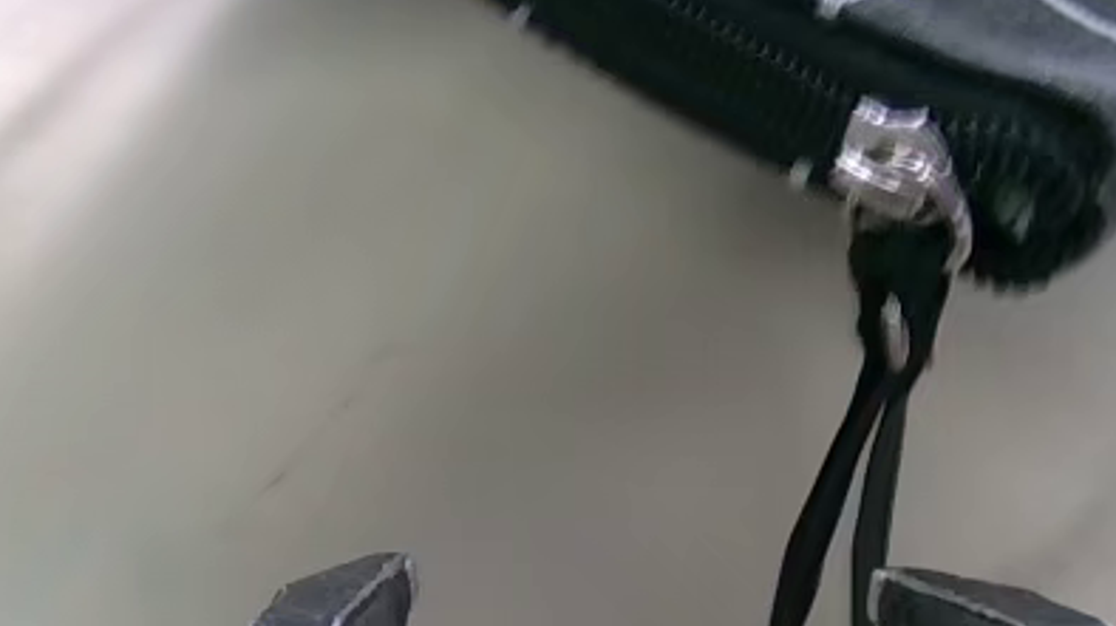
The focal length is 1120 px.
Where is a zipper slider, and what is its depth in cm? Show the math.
Position in the image: (893, 168)
Edges: (843, 144), (967, 207)
Apparent size = √((967 − 843)² + (207 − 144)²) = 139 px
True size ≈ 1.5 cm
Depth = focal length × true size ÷ apparent size = 1120 × 1.5 ÷ 139 = 12.1 cm
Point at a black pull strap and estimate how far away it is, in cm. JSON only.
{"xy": [899, 262], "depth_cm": 12.6}
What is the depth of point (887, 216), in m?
0.123
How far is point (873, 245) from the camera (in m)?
0.127
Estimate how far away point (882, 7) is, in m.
0.123
